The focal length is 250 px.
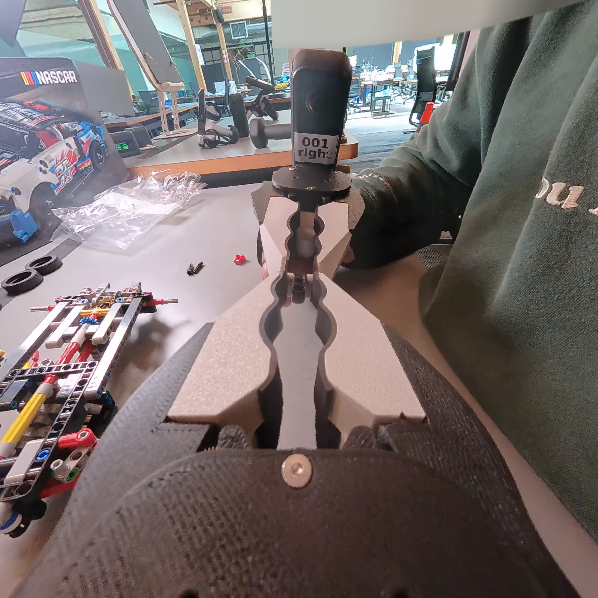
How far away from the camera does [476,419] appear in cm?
6.3

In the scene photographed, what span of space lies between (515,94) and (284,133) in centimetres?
54.5

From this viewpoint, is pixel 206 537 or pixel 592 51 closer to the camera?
pixel 206 537

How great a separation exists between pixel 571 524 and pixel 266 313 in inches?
7.90

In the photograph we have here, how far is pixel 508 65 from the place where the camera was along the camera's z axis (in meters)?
0.21

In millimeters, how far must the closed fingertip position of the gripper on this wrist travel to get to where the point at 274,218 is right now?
63

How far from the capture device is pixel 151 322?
287 millimetres

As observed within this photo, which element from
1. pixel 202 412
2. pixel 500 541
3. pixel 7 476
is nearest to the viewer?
pixel 500 541

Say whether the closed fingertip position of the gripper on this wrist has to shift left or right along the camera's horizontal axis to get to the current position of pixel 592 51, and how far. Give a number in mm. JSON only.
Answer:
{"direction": "right", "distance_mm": 165}

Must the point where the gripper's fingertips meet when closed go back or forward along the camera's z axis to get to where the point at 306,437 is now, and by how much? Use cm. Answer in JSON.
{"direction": "forward", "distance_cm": 2.8}

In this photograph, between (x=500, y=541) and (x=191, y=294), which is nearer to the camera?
(x=500, y=541)

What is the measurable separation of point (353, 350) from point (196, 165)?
69.4 cm

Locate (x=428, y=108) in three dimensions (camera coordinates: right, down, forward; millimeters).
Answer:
(866, -1275, 1679)

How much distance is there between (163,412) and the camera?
6.4 centimetres

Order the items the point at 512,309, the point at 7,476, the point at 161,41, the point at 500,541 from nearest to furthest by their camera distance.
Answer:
the point at 500,541 < the point at 7,476 < the point at 512,309 < the point at 161,41

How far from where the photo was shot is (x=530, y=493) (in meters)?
0.15

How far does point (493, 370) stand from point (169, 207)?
1.822ft

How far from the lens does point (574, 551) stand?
128 millimetres

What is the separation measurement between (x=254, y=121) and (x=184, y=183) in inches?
9.51

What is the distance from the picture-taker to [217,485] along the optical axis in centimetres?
4.8

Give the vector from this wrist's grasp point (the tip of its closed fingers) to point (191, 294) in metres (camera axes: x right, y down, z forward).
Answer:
(-0.138, 0.008, 0.169)

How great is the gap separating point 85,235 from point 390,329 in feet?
1.81

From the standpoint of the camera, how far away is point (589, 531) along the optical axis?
130mm

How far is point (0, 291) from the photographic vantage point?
1.200ft

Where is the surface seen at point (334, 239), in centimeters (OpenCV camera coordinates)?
(2.5, -4.2, 17.7)

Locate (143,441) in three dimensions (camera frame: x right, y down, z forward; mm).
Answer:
(-36, 33, 58)

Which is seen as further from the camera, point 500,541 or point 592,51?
point 592,51
